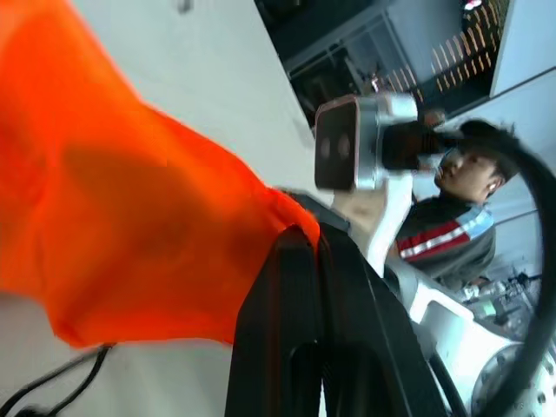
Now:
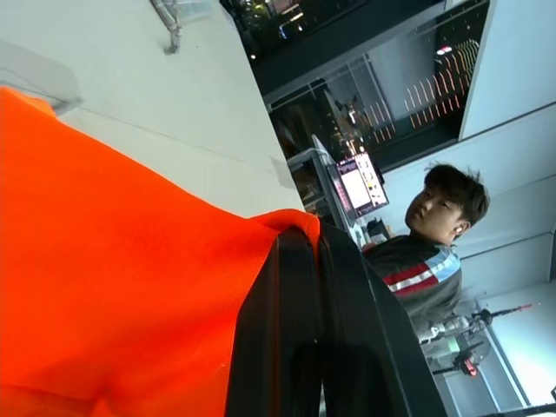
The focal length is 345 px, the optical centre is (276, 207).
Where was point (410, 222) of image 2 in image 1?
[440, 182]
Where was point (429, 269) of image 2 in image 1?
[460, 226]
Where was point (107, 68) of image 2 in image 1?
[125, 24]
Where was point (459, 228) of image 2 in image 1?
[492, 185]
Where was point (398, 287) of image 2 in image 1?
[428, 245]
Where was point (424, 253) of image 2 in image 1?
[454, 211]
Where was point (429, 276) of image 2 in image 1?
[460, 233]
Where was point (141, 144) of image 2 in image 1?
[163, 97]
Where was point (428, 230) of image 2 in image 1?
[459, 189]
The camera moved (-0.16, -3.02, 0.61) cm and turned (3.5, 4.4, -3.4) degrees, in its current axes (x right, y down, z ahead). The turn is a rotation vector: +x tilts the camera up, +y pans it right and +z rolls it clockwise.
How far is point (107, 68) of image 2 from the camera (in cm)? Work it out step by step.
Match in image 1: (125, 24)
Lens distortion: small
With the camera's turn undone = (125, 24) rotated by (-3.5, -4.4, 3.4) degrees = (108, 35)
Disparity in y = 35 − 68 = -33 px
Pixels from centre = 35 − 207 = -172 px
Depth = (focal length × move down − pixels from centre × move ahead) ÷ disparity = (345 × (-3.02) − (-172) × 0.61) ÷ (-33) = (-1041.9 − (-104.92)) ÷ (-33) = -936.98 ÷ (-33) = 28.4 cm
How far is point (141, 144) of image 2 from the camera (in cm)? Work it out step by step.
Match in image 1: (163, 97)
Lens distortion: small
With the camera's turn undone = (163, 97) rotated by (-3.5, -4.4, 3.4) degrees = (141, 110)
Disparity in y = 110 − 144 = -34 px
Pixels from centre = 110 − 207 = -97 px
Depth = (focal length × move down − pixels from centre × move ahead) ÷ disparity = (345 × (-3.02) − (-97) × 0.61) ÷ (-34) = (-1041.9 − (-59.17)) ÷ (-34) = -982.73 ÷ (-34) = 28.9 cm
